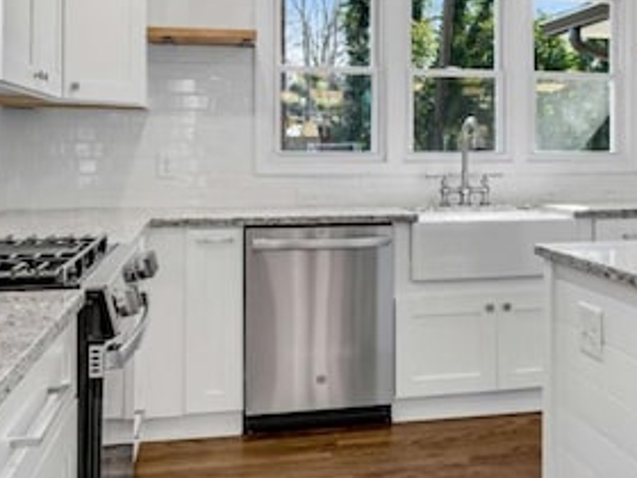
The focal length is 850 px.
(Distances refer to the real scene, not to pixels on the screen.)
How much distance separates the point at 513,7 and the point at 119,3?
203 cm

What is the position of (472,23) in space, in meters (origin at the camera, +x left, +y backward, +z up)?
(-0.82, -4.46, 1.16)

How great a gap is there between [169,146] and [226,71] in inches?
17.9

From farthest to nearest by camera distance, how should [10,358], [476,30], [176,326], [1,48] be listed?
1. [476,30]
2. [176,326]
3. [1,48]
4. [10,358]

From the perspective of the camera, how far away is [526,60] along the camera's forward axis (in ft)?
14.6

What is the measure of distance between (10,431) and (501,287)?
2881mm

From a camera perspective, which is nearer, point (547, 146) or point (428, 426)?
point (428, 426)

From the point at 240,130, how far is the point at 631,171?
2159 millimetres

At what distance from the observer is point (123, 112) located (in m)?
4.16

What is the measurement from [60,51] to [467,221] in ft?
5.90

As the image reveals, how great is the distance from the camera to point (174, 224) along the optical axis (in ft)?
12.0

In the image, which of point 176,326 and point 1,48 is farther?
point 176,326

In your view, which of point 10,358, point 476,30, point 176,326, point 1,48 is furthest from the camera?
point 476,30

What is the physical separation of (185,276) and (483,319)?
1.31 m

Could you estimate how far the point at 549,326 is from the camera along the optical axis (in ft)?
7.67

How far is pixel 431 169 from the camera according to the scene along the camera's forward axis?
442 centimetres

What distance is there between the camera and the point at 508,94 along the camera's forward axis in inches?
176

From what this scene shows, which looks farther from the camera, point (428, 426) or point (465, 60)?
point (465, 60)

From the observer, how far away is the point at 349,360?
377 cm

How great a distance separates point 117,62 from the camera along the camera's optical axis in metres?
3.67

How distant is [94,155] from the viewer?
13.7 ft

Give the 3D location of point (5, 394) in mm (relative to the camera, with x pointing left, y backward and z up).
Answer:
(362, -1100, -179)

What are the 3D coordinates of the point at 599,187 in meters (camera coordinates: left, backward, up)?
(-1.55, -4.57, 0.28)
